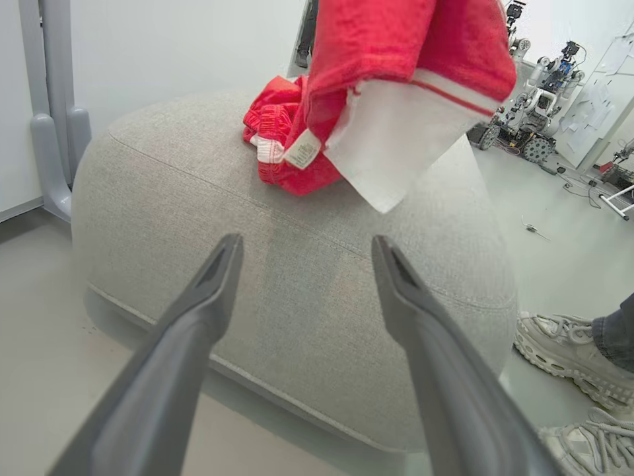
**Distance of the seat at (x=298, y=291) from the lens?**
31.9 cm

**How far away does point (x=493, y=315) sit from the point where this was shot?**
32.0 cm

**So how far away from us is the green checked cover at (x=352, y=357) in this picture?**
No green checked cover in view

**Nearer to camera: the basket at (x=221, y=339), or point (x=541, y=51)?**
No basket in view

